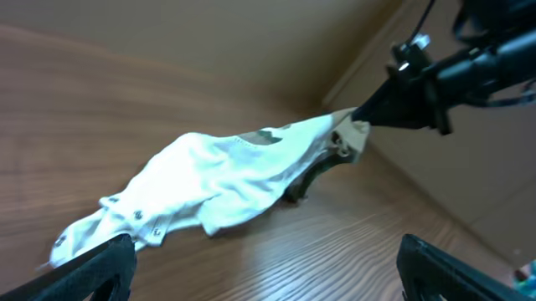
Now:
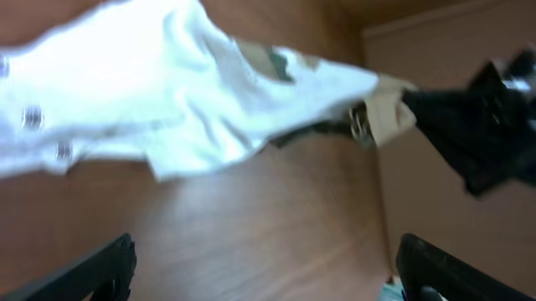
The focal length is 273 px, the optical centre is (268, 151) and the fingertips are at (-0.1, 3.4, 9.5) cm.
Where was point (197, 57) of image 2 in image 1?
[213, 158]
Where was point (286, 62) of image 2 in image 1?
[270, 131]
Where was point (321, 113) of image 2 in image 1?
[311, 150]
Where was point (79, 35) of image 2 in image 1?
[145, 175]
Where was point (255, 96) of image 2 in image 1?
[260, 158]
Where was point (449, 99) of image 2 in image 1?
[376, 99]
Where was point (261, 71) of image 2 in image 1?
[257, 142]
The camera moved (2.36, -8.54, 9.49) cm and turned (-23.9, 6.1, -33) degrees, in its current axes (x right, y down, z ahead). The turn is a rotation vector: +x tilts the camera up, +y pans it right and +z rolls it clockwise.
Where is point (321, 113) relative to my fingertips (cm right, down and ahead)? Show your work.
In image 1: (311, 150)
Lens distortion: small
Corrected for the turn = (311, 150) rotated by (23.9, -6.1, 33) degrees = (312, 54)
Shift in y = 54 - 113 = -59 px
Pixels from centre = 54 - 151 = -97 px
Depth = (focal length · move down - pixels from centre · move ahead) / shift = (273 · (-8.54) - (-97) · 9.49) / (-59) = (-2331.42 - (-920.53)) / (-59) = -1410.89 / (-59) = 23.9 cm
Right of the camera = (x - centre x) · depth / focal length = (321 - 268) · 23.9 / 273 = 4.6 cm
Down from the camera = (y - centre y) · depth / focal length = (113 - 151) · 23.9 / 273 = -3.3 cm
From the fingertips = (right, down, depth) - fingertips = (4.6, -3.3, 23.9) - (-0.1, 3.4, 9.5) = (4.7, -6.7, 14.4) cm
Between the fingers? no
